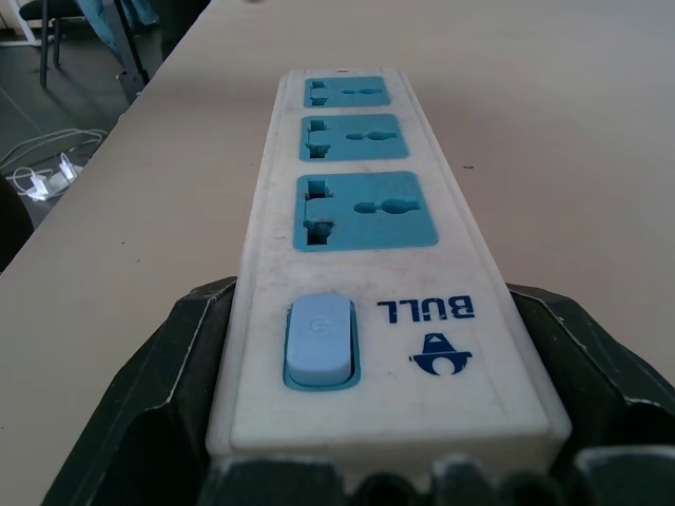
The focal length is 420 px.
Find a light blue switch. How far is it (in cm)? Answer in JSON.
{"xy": [320, 326], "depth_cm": 7.1}
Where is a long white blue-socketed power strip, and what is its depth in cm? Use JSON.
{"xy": [381, 353], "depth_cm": 7.1}
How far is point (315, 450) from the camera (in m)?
0.060
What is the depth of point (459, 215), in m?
0.099
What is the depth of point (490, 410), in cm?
6.3
